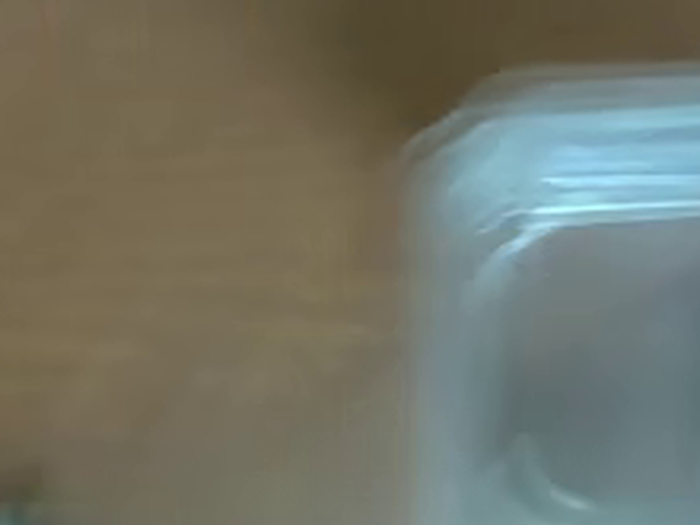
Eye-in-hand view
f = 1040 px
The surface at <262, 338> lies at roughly 36.0cm from the camera.
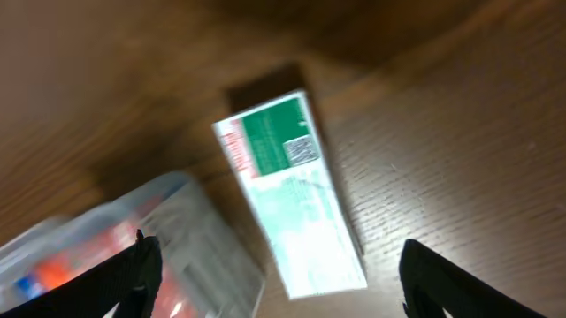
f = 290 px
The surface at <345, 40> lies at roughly 15.0cm from the camera.
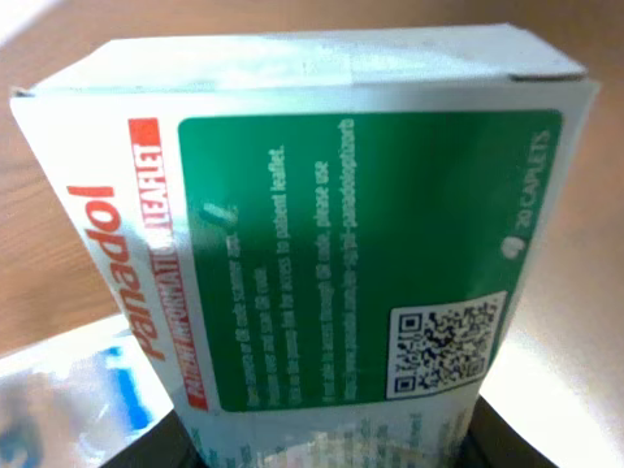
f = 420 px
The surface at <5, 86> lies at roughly 44.2cm from the camera.
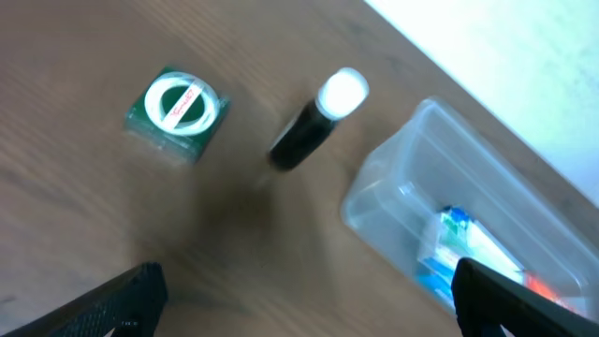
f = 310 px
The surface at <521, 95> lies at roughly 55.7cm from the camera.
